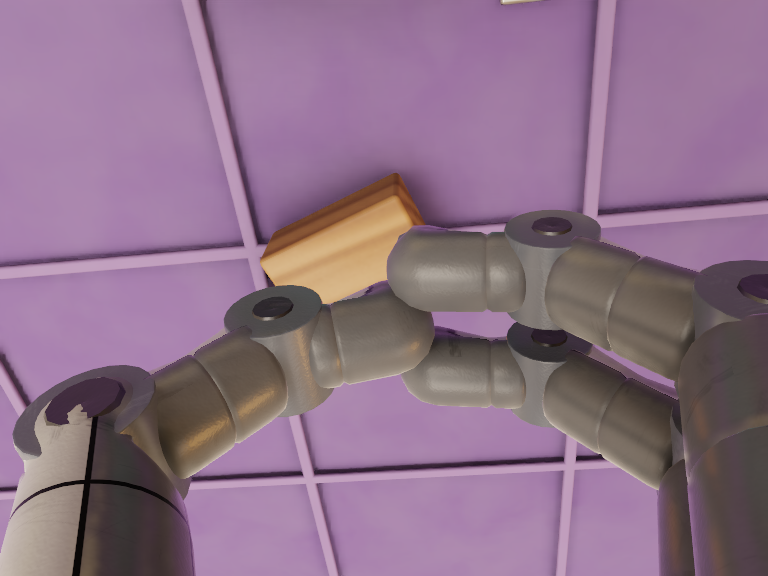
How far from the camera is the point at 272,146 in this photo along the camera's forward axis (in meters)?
0.218

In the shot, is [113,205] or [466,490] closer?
[113,205]

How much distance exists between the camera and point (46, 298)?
0.257 m

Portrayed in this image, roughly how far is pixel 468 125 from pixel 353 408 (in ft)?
0.495

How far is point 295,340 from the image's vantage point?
0.319 ft

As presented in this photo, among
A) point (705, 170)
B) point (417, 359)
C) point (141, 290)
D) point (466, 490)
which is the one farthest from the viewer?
point (466, 490)

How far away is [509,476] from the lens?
306mm

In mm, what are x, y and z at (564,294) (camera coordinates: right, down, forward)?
(29, 1, 88)

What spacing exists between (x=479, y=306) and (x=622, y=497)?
0.268 m

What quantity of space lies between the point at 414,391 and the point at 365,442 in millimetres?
195

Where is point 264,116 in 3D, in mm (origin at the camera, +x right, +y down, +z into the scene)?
(-46, -65, 212)

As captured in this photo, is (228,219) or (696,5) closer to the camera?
(696,5)

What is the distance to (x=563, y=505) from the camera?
0.310 metres

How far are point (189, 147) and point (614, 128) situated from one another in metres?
0.164

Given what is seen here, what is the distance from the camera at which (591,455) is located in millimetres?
297

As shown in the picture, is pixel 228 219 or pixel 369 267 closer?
pixel 369 267

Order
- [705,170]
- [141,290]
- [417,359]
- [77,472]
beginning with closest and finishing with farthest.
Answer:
[77,472]
[417,359]
[705,170]
[141,290]

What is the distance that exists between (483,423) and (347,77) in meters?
0.181

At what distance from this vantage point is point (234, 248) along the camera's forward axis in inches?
9.29

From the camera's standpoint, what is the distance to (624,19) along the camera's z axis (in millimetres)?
192

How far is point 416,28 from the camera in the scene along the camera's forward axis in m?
0.196

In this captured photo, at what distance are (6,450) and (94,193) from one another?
0.174 metres

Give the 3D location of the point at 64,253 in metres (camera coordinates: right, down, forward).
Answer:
(-0.140, -0.015, 0.245)
